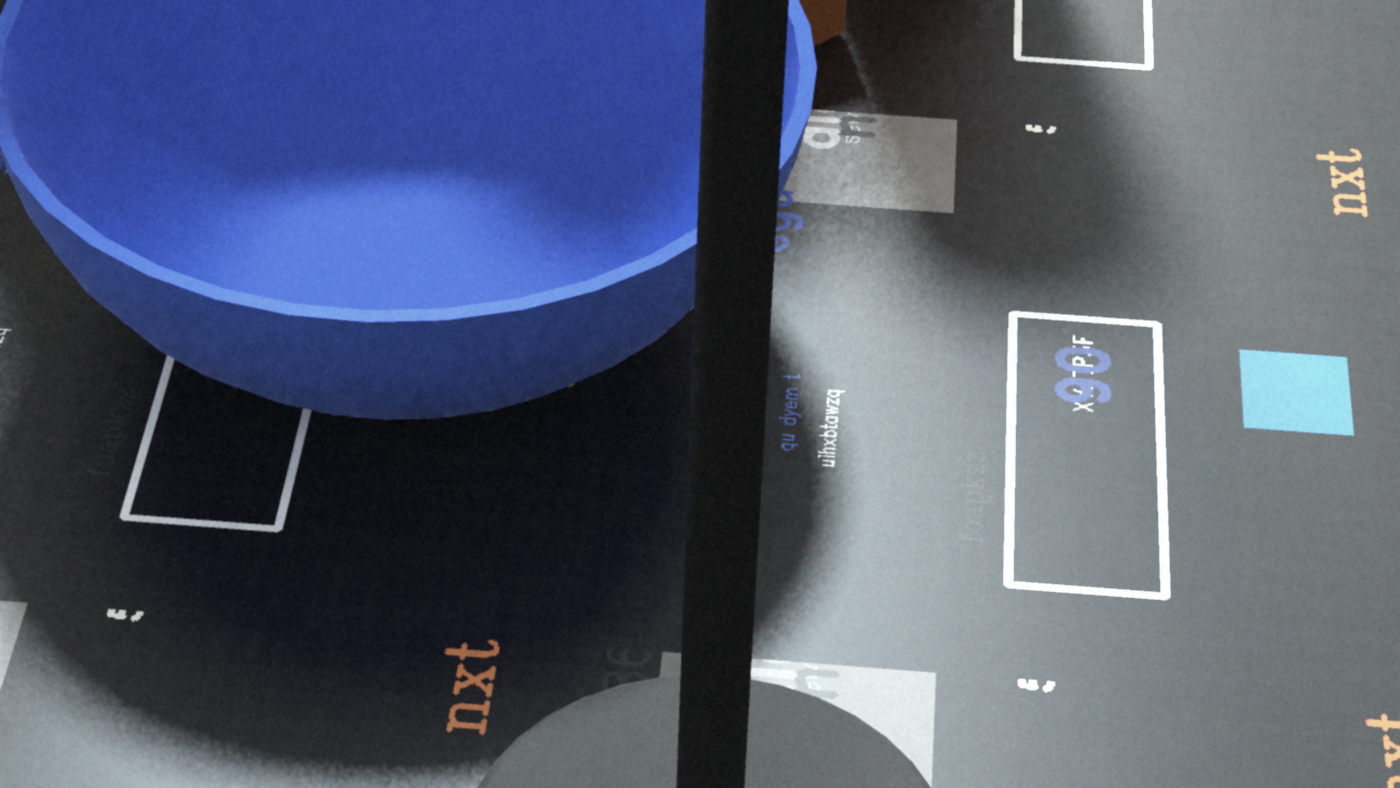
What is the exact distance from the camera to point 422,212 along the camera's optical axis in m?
0.677

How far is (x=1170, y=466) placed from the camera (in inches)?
25.00

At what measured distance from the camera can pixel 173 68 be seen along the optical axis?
678 millimetres

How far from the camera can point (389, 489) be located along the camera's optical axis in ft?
2.049

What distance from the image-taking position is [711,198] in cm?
46.1

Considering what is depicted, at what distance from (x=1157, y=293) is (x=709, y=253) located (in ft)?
0.729

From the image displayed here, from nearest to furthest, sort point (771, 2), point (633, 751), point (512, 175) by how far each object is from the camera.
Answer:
point (771, 2), point (633, 751), point (512, 175)

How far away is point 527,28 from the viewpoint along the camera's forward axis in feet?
2.280

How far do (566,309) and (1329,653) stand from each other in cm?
14.4

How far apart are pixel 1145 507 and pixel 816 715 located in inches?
3.39

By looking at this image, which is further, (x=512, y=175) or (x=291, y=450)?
(x=512, y=175)

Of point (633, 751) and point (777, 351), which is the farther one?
point (777, 351)

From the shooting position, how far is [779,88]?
0.451 meters

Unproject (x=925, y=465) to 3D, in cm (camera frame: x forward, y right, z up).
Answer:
(63.3, 4.1, -1.3)

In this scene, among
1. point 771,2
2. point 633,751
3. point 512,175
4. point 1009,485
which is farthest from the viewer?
point 512,175

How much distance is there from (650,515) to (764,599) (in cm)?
2.9

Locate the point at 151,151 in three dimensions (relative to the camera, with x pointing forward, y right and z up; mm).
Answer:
(669, -105, 47)

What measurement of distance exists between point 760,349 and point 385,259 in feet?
0.657

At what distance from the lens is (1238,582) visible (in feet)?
2.011

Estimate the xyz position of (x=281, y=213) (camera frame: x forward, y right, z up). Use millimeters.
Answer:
(676, -81, 35)

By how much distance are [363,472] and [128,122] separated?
92 millimetres

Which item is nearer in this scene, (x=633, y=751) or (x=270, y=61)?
(x=633, y=751)

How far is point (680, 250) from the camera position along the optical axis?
0.592 m
